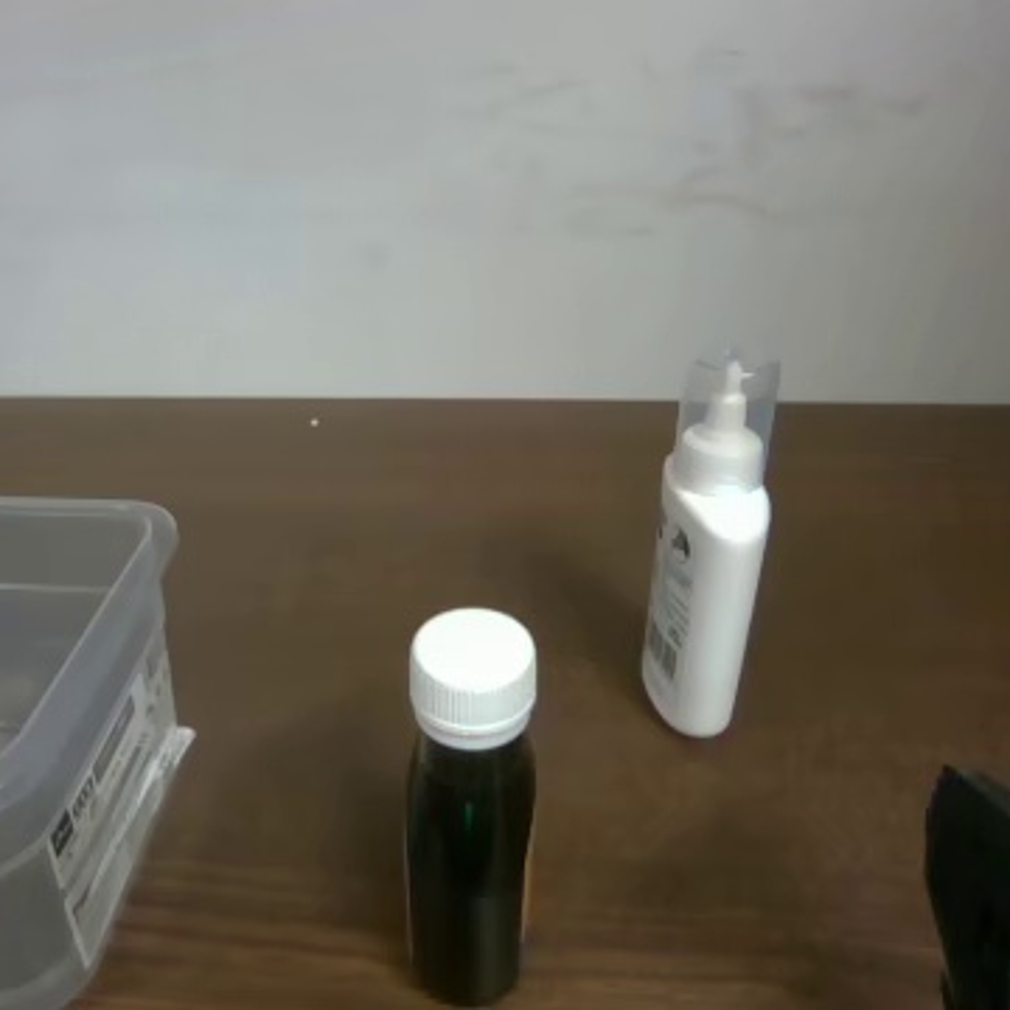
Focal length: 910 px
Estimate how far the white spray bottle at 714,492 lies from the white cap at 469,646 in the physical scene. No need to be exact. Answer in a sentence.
The actual distance between the white cap at 469,646 and the white spray bottle at 714,492 is close to 13 cm.

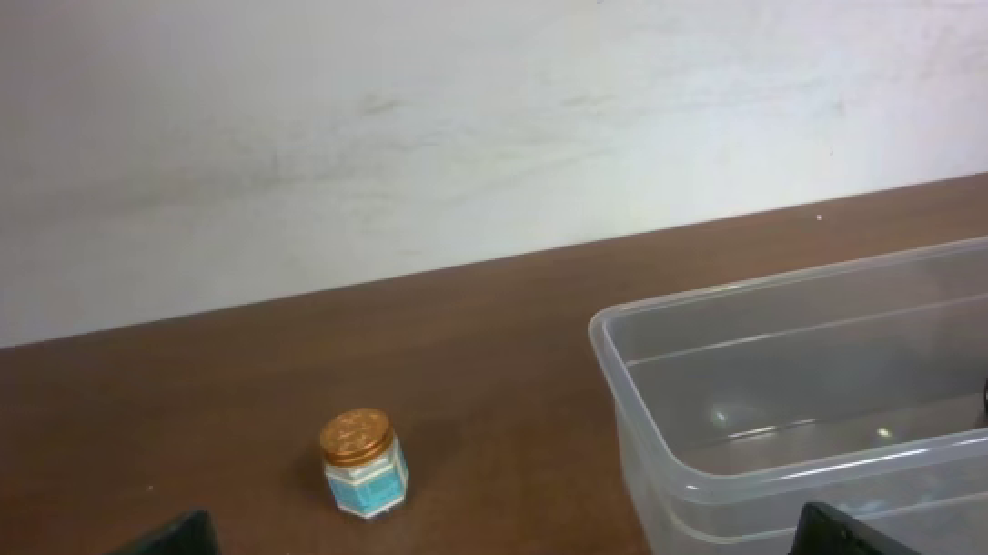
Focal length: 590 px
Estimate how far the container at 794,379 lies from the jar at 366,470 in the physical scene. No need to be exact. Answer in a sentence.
The actual distance between the jar at 366,470 and the container at 794,379 is close to 24 cm.

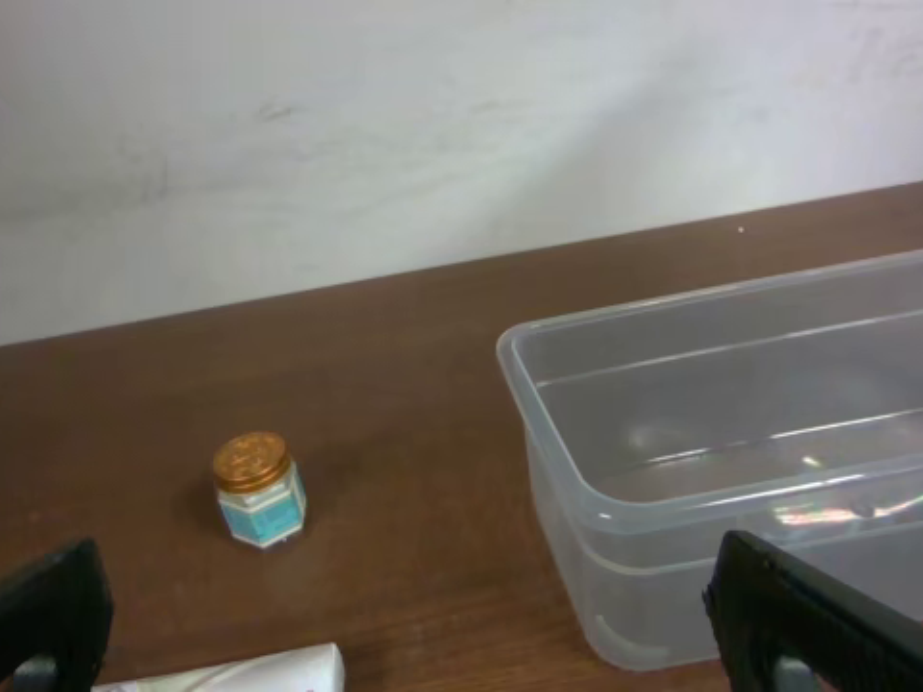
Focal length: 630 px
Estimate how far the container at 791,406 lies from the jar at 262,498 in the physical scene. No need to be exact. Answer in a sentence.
The actual distance between the jar at 262,498 and the container at 791,406 is close to 29 cm.

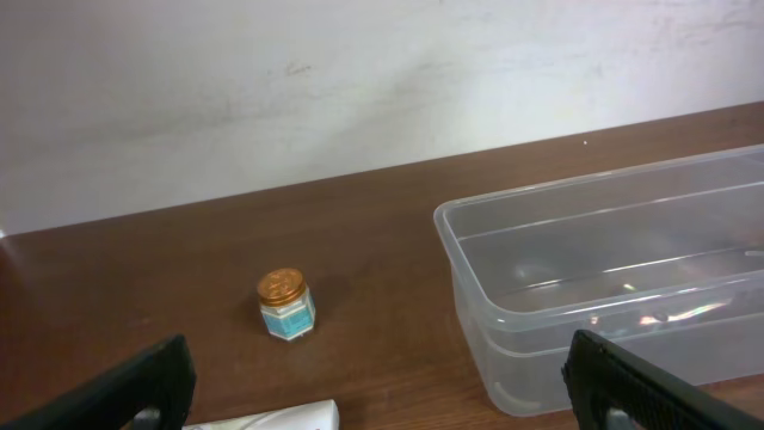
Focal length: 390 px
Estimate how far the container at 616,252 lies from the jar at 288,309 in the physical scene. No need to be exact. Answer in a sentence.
The actual distance between the jar at 288,309 and the container at 616,252 is close to 29 cm.

